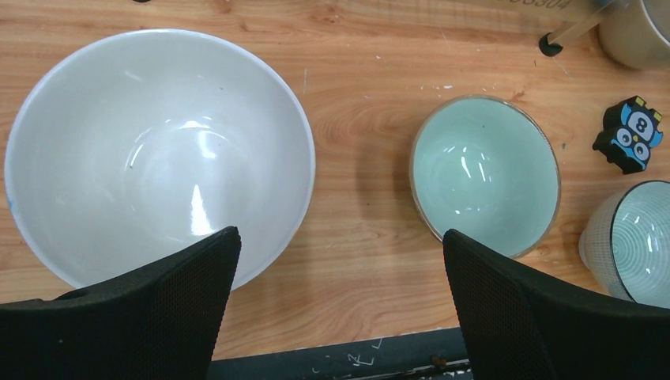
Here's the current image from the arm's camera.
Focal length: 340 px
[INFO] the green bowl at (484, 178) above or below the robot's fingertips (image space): above
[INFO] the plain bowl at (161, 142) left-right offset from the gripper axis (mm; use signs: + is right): -129
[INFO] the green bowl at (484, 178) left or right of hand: right
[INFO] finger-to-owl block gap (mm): 343
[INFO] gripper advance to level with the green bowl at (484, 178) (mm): 92
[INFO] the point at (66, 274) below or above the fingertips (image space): below
